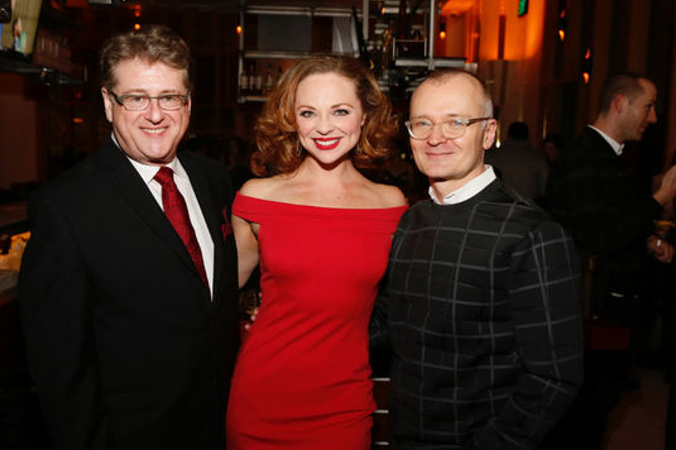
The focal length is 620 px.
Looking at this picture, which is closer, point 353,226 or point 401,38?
point 353,226

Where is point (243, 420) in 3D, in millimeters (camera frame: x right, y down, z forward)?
(-294, 604, 1932)

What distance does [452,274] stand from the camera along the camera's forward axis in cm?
154

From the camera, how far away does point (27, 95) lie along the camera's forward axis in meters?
9.64

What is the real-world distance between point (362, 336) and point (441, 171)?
62cm

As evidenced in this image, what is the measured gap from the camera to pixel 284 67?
7.41 metres

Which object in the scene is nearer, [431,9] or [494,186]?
[494,186]

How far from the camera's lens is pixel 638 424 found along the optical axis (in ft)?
13.4

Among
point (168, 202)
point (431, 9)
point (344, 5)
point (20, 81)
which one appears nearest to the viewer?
point (168, 202)

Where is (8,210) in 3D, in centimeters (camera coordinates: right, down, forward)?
(-257, -11, 480)

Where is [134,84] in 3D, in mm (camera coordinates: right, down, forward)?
(-544, -377, 1654)

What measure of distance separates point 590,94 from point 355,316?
6.63 metres

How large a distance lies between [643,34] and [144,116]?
242 inches

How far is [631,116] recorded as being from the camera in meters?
2.94

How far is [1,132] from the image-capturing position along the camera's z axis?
9651 millimetres

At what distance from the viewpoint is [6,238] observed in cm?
385

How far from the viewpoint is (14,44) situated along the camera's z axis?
482 centimetres

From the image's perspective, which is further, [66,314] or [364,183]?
[364,183]

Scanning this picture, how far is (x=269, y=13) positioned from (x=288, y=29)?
251 mm

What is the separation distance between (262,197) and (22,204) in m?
4.18

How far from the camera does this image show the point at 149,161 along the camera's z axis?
1.73 m

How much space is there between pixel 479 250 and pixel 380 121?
31.7 inches

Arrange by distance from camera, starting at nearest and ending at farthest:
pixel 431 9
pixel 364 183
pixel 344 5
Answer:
1. pixel 364 183
2. pixel 431 9
3. pixel 344 5
